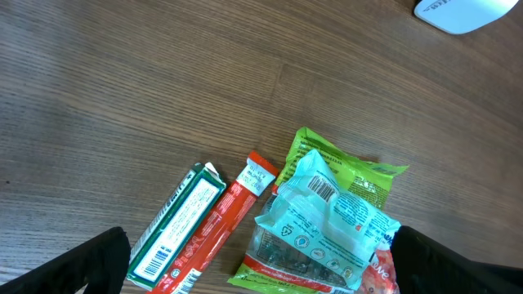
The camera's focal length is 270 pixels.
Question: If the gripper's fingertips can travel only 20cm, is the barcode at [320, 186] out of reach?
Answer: No

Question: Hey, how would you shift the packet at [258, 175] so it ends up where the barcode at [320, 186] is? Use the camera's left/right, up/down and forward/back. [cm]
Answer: 5.3cm to the right, 0.8cm down and 1.6cm back

